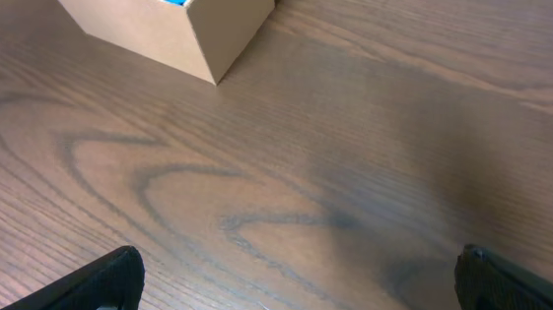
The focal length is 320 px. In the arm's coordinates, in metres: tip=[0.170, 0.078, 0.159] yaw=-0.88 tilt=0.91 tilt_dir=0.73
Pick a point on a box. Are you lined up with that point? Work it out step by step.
Box: at (132, 23)
Where the gripper would land if lowered straight down: (306, 301)
Offset right in the image: about -0.167 m
Offset up in the image: about 0.242 m
Image right, in the arm's axes = (cos(yaw), sin(yaw)) = (cos(-0.88), sin(-0.88)) = (0.637, -0.771)
Image up, in the arm's axes = (-sin(yaw), cos(yaw)) = (0.771, 0.637)
Move = offset right * image right + offset up * image up = -0.167 * (0.637, -0.771) + 0.242 * (0.771, 0.637) = (0.080, 0.283) m
Goal = tip + move = (0.170, 0.078) + (0.080, 0.283) = (0.250, 0.361) m
Length of the move = sqrt(0.080^2 + 0.283^2) = 0.294 m
Lined up (within 0.02 m)? 0.294 >= 0.02, so no
